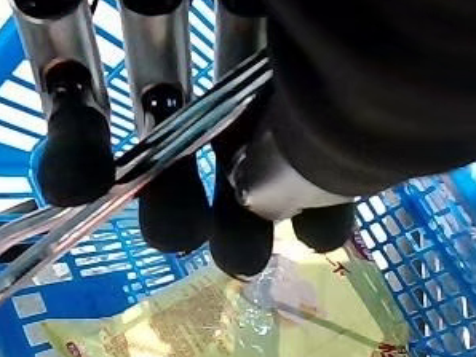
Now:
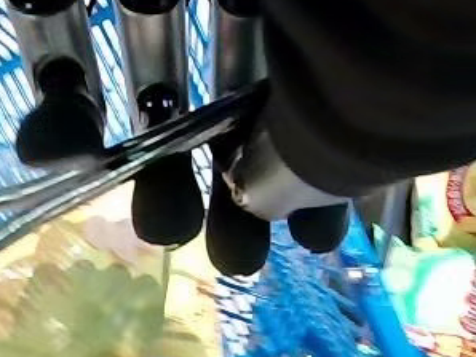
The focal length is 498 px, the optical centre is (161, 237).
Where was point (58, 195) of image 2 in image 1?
moved
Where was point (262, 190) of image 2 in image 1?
on the gripper
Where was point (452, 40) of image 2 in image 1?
on the gripper
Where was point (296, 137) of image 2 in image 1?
on the gripper
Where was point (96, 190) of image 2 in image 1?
moved
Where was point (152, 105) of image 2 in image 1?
on the gripper
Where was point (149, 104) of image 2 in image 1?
on the gripper
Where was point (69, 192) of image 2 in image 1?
moved
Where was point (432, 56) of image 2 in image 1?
on the gripper
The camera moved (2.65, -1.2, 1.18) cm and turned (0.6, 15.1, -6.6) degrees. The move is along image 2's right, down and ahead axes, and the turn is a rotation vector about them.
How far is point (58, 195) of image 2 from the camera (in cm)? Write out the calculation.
Match in image 1: it moved, so can't triangulate
Depth by eye ≈ 11.1 cm
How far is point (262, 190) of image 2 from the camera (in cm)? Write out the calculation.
Match in image 1: it moves with the camera, so can't triangulate
Depth by eye ≈ 10.2 cm
